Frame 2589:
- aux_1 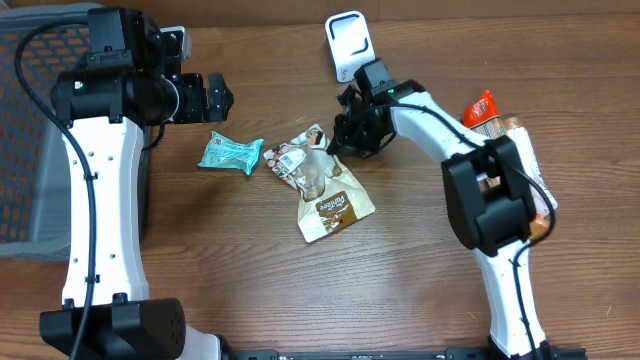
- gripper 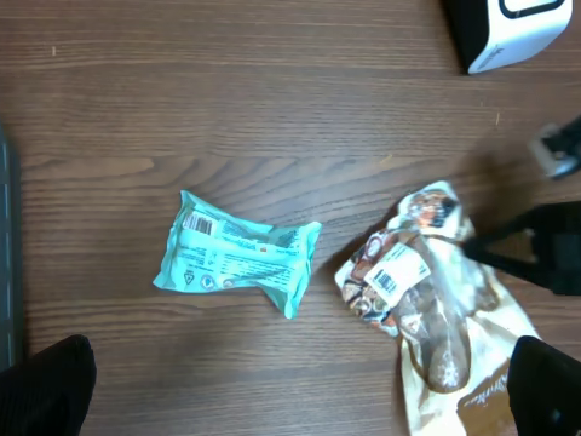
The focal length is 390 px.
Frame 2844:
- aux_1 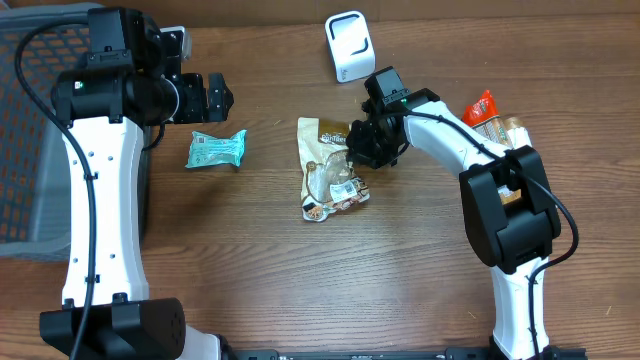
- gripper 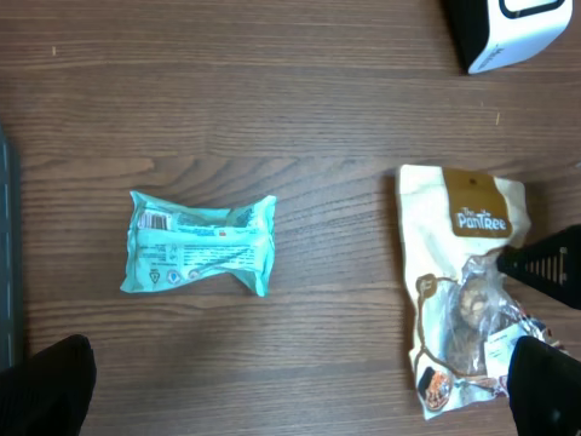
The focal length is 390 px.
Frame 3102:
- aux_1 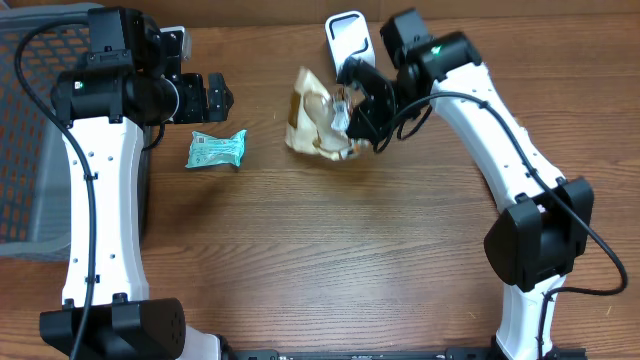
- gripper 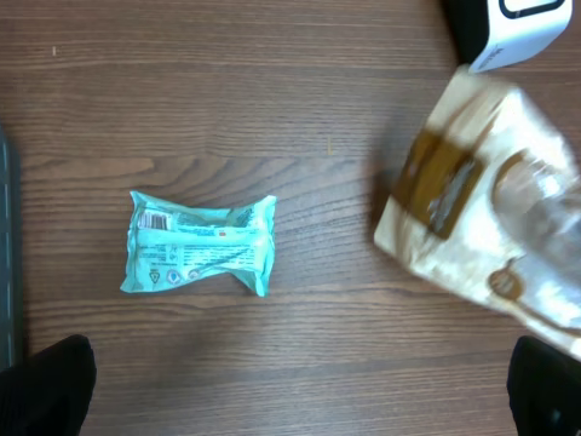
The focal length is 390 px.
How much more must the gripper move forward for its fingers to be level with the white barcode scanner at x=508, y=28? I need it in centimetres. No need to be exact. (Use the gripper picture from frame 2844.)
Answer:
32
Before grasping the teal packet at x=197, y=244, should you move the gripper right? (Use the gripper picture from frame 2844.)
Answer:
no
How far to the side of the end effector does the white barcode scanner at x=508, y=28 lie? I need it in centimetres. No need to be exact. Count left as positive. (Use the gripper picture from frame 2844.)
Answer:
-19
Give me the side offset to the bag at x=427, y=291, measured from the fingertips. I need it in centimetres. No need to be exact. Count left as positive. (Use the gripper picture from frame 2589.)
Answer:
-12
